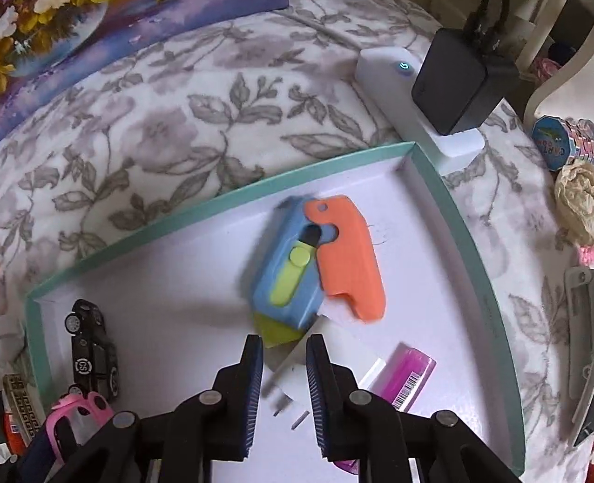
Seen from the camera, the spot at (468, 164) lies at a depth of 18.6 cm.
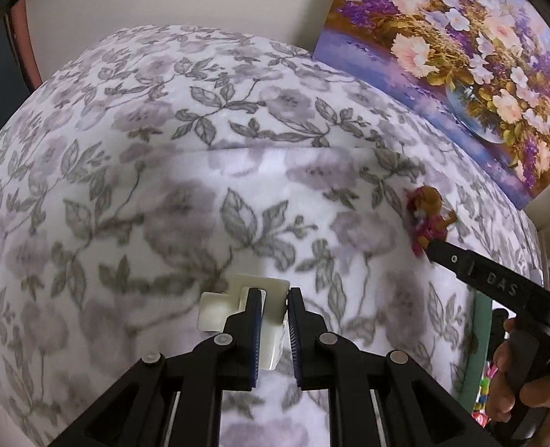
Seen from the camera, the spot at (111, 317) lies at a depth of 13.2 cm.
